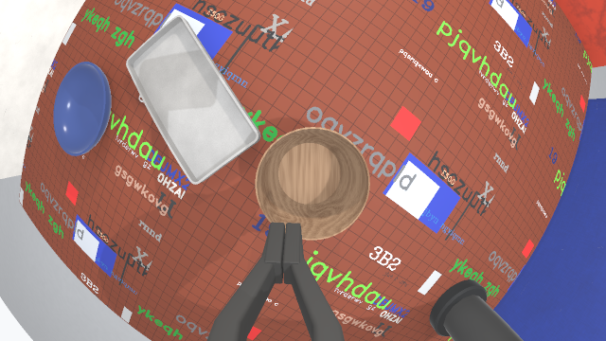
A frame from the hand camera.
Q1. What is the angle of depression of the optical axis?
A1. 83°

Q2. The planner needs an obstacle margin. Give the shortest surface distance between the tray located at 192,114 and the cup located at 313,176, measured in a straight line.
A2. 2 cm

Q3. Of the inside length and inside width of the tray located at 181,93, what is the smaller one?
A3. 8 cm

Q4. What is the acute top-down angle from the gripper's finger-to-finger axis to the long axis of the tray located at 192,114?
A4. 55°

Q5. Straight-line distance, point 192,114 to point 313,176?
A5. 13 cm

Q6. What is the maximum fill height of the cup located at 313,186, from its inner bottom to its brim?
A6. 6 cm

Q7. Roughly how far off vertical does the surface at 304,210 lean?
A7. 15°

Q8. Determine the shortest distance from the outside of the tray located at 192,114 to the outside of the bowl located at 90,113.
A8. 3 cm

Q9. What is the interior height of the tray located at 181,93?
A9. 1 cm

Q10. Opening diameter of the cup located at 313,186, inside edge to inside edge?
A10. 8 cm

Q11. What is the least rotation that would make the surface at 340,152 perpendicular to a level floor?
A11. 14°

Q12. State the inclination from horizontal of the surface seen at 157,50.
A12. 0°

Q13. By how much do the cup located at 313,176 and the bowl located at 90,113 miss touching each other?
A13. 18 cm

